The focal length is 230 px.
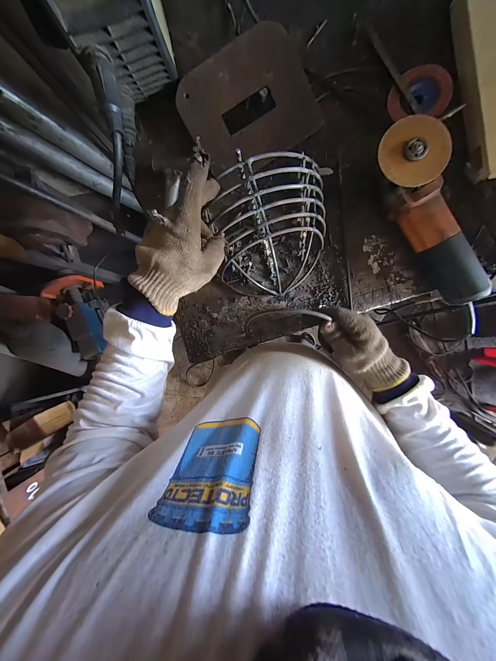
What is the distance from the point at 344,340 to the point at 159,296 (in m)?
0.253

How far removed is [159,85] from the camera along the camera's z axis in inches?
15.65

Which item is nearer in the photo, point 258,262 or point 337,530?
point 337,530

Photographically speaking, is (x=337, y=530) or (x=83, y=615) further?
(x=337, y=530)

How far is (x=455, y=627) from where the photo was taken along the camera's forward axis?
0.124 meters

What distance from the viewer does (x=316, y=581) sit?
13.6 centimetres

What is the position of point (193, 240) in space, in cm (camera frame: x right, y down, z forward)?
(-6.4, -10.6, 27.1)

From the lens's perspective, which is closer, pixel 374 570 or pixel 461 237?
pixel 374 570

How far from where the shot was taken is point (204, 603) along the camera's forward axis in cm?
12.5

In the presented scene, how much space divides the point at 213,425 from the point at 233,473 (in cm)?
6.0

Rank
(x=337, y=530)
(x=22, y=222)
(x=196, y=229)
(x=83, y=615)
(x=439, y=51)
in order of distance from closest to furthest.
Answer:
(x=83, y=615)
(x=337, y=530)
(x=196, y=229)
(x=439, y=51)
(x=22, y=222)

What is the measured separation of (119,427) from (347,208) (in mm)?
500

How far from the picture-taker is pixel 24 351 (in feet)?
2.732

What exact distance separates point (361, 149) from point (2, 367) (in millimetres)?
1765

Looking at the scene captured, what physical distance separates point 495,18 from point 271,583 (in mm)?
738

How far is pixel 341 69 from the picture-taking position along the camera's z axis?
1.334 ft

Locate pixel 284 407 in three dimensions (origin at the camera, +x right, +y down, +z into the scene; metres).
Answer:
(0.040, 0.084, 0.252)

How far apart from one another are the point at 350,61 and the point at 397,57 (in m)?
0.080

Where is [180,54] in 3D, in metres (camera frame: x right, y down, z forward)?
(-0.124, -0.508, 0.422)

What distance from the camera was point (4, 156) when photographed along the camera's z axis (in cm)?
84.2

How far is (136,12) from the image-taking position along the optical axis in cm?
30.9

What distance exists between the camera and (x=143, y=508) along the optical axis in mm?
168

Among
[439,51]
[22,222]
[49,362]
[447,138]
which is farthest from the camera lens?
[49,362]
